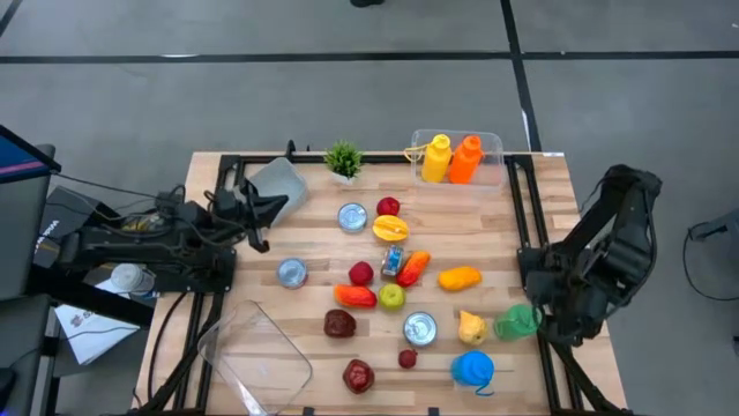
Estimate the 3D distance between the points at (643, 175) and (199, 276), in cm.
99.7
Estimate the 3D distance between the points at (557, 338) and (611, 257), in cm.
19.1
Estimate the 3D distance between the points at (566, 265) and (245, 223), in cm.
66.6
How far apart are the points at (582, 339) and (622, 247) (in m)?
0.203
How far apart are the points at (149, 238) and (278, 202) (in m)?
0.291
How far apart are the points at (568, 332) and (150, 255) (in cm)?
90.6
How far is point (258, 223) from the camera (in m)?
0.780
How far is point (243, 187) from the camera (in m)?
0.814
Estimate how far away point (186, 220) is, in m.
0.718
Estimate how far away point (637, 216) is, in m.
0.603
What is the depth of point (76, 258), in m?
0.772
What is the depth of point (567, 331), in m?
0.662
